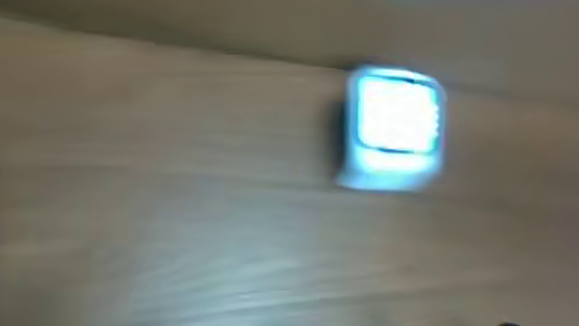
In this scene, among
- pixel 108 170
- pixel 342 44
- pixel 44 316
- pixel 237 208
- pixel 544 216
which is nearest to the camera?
pixel 44 316

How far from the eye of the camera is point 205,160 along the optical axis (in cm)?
53.5

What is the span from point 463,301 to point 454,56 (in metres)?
0.313

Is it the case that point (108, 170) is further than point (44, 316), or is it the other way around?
point (108, 170)

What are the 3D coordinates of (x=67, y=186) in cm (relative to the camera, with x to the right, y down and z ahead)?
(-23.3, 2.4, 47.4)

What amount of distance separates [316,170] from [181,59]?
208 millimetres

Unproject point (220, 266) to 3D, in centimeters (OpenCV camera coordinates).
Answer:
(-7.4, 10.9, 49.9)

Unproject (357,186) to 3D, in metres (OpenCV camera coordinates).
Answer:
(0.078, 0.029, 0.585)

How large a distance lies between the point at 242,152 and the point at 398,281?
23.1 centimetres

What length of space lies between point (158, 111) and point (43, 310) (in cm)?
24.4

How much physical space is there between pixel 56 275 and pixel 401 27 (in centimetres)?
47.8

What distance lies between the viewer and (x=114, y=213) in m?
0.481

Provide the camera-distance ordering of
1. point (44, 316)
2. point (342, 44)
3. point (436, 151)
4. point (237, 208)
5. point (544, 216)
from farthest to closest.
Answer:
point (544, 216) → point (342, 44) → point (436, 151) → point (237, 208) → point (44, 316)

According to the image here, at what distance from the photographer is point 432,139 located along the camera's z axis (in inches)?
22.75

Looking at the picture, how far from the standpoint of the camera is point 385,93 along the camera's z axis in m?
0.548

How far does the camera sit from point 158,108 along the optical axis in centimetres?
53.8

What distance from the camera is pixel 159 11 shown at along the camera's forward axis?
1.766 feet

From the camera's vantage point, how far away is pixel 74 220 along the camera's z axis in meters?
0.465

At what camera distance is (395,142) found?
54.4 centimetres

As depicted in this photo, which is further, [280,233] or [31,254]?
[280,233]

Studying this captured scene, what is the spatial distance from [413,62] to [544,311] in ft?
1.149

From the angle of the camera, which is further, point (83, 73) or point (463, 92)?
point (463, 92)

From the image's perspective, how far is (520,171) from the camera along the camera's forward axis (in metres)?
0.675
